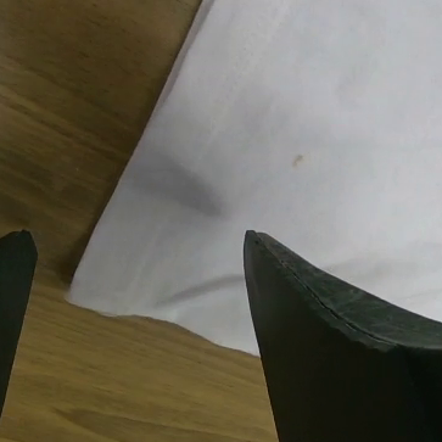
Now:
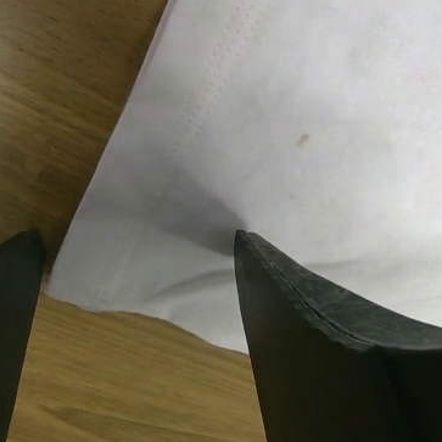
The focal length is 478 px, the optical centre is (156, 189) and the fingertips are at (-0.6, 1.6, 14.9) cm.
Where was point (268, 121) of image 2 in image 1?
[268, 144]
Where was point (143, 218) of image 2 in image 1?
[157, 230]
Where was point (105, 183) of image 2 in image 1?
[123, 198]
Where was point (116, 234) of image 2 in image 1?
[133, 244]
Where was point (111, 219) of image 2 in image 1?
[128, 231]
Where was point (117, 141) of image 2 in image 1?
[136, 161]
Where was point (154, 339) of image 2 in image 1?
[160, 341]
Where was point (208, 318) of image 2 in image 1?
[212, 321]
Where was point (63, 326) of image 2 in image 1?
[79, 332]
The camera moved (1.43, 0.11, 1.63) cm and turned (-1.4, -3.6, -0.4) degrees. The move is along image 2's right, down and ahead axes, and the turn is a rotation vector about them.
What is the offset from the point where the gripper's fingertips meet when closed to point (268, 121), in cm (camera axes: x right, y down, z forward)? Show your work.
Match in image 1: (268, 144)
Lens distortion: small
With the camera's turn undone = (268, 144) rotated by (1.4, 3.6, 0.4) degrees = (301, 132)
Disparity in x = 301 - 268 = 33 px
Pixels from centre = 301 - 156 = 145 px
Depth = (focal length * move right - pixels from centre * move ahead) / disparity = (478 * 1.43 - 145 * 1.63) / 33 = (683.54 - 236.35) / 33 = 447.19 / 33 = 13.6 cm
Right of the camera = (x - centre x) * depth / focal length = (268 - 156) * 13.6 / 478 = 3.2 cm
Down from the camera = (y - centre y) * depth / focal length = (121 - 189) * 13.6 / 478 = -1.9 cm
From the fingertips = (right, down, depth) - fingertips = (3.2, -1.9, 13.6) - (-0.6, 1.6, 14.9) = (3.8, -3.5, -1.3) cm
Between the fingers? no
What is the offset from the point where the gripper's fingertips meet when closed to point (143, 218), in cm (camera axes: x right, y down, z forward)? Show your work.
Match in image 1: (157, 230)
Lens distortion: small
With the camera's turn undone = (157, 230) rotated by (1.4, 3.6, 0.4) degrees = (187, 218)
Disparity in x = 187 - 143 = 44 px
Pixels from centre = 187 - 156 = 31 px
Depth = (focal length * move right - pixels from centre * move ahead) / disparity = (478 * 1.43 - 31 * 1.63) / 44 = (683.54 - 50.53) / 44 = 633.01 / 44 = 14.4 cm
Right of the camera = (x - centre x) * depth / focal length = (143 - 156) * 14.4 / 478 = -0.4 cm
Down from the camera = (y - centre y) * depth / focal length = (218 - 189) * 14.4 / 478 = 0.9 cm
From the fingertips = (right, down, depth) - fingertips = (-0.4, 0.9, 14.4) - (-0.6, 1.6, 14.9) = (0.2, -0.7, -0.5) cm
Between the fingers? yes
